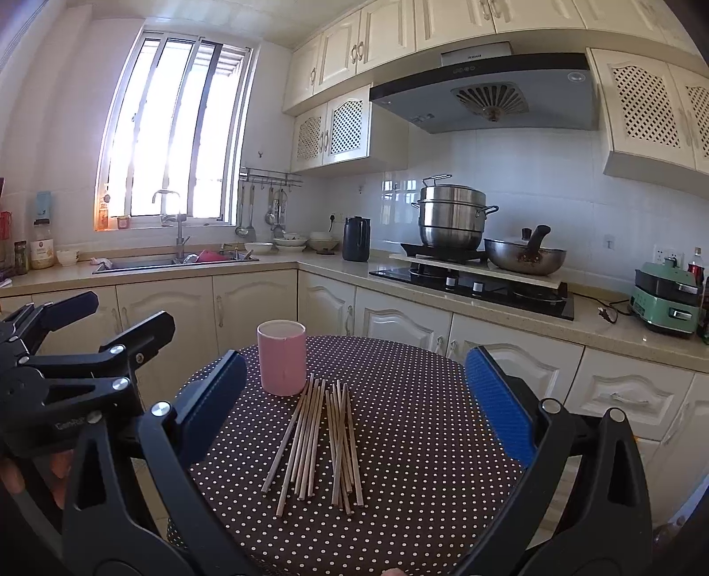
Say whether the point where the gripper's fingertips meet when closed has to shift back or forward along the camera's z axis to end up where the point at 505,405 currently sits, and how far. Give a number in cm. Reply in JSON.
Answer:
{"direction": "back", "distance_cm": 5.0}

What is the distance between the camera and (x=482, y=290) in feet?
2.786

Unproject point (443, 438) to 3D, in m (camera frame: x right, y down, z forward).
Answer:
(0.124, 0.236, 0.321)

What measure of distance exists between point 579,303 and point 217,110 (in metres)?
2.308

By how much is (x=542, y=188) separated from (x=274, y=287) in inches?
54.65

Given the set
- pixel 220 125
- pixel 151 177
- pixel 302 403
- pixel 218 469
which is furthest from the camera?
pixel 220 125

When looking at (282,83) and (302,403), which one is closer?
(302,403)

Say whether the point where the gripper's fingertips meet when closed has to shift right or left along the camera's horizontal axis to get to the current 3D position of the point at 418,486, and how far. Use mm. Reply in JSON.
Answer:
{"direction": "right", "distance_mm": 72}

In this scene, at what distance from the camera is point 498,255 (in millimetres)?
833

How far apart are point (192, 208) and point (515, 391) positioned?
74.36 inches

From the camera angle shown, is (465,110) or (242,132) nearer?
(465,110)

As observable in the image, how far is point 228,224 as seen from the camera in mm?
1646

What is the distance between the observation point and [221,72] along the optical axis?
1405mm

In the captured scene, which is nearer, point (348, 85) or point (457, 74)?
point (457, 74)

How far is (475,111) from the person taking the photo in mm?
967

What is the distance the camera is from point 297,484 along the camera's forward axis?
0.751 feet

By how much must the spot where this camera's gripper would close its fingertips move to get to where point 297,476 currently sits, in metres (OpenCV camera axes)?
(-0.068, 0.197, 0.113)

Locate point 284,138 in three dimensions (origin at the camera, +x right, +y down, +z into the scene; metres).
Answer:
(-0.532, -0.990, 1.794)

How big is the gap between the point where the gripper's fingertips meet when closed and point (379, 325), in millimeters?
929

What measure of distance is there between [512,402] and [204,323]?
49.77 inches

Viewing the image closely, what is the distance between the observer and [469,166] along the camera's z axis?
125.5 centimetres

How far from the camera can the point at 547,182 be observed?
975 mm

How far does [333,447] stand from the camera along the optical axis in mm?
302

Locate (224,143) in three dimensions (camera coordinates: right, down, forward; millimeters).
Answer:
(-917, -898, 1583)

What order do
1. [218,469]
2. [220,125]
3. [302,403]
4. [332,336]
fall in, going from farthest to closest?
[220,125]
[332,336]
[302,403]
[218,469]

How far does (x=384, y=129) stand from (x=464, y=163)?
18.81 inches

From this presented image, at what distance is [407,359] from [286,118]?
1.907m
